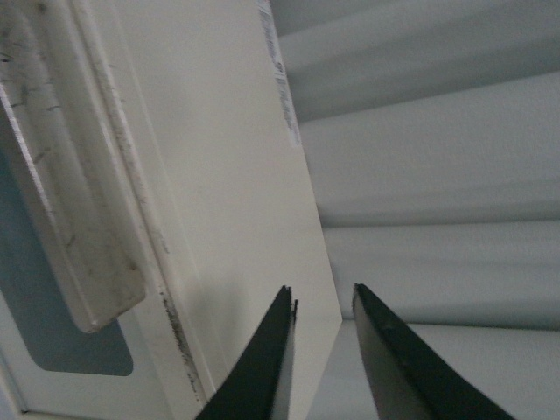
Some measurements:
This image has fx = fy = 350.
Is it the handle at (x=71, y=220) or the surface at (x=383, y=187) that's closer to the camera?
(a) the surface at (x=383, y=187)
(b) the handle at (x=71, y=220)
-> (b) the handle at (x=71, y=220)
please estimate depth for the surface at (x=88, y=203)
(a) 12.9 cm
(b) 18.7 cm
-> (a) 12.9 cm
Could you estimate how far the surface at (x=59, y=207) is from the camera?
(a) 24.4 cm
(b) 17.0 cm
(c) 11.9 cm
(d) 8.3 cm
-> (c) 11.9 cm
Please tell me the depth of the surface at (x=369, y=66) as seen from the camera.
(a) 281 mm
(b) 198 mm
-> (a) 281 mm
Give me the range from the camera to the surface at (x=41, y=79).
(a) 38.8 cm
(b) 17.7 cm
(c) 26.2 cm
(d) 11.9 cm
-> (d) 11.9 cm
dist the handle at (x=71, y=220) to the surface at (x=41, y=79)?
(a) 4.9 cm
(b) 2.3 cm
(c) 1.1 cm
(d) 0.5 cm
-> (a) 4.9 cm
